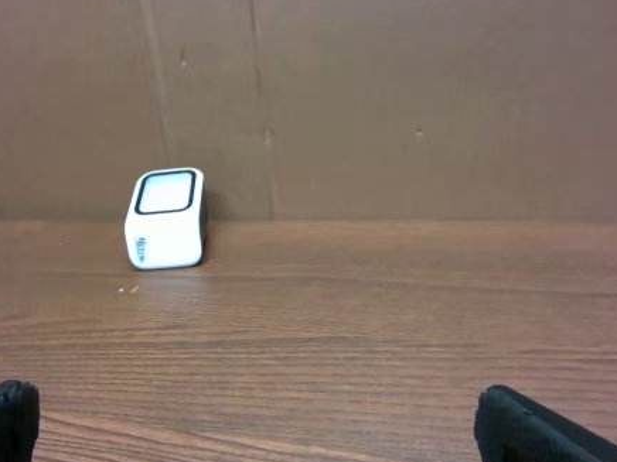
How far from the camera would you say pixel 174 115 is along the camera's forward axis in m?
0.619

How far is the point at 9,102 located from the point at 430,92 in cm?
60.8

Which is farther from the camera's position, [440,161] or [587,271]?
[440,161]

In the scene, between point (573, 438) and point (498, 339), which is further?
point (498, 339)

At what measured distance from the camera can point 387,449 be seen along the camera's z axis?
299 millimetres

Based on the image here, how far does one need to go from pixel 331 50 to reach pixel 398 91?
93 millimetres

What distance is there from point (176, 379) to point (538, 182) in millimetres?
474

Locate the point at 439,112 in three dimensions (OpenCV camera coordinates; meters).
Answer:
(0.153, -0.140, 0.564)

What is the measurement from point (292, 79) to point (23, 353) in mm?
428

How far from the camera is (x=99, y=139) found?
0.655m

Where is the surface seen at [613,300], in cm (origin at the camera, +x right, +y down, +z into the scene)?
(27.1, 6.2, 43.9)

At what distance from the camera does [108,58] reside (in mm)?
601

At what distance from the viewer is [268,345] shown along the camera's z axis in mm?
399

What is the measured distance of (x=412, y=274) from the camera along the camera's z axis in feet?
1.625

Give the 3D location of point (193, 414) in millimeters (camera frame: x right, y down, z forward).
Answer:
(-86, 136, 330)

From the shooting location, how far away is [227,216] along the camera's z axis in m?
0.672

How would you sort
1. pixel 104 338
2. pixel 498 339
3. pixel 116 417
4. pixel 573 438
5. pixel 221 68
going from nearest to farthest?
pixel 573 438 → pixel 116 417 → pixel 498 339 → pixel 104 338 → pixel 221 68

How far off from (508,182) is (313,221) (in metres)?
0.247

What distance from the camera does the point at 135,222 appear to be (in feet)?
1.702

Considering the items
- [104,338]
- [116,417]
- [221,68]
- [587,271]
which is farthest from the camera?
[221,68]

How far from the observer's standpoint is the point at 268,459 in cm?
29.4

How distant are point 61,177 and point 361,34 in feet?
1.640

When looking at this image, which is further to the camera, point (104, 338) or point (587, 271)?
point (587, 271)
